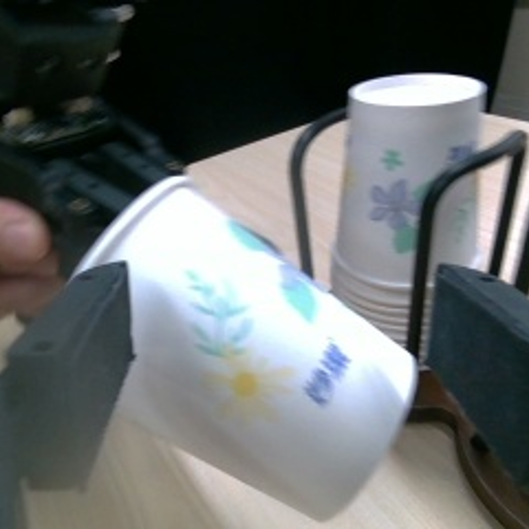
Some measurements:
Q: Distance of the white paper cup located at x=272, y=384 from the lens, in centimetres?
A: ~11.3 cm
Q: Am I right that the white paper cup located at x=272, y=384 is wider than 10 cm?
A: no
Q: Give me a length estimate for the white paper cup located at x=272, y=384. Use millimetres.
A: ~86 mm
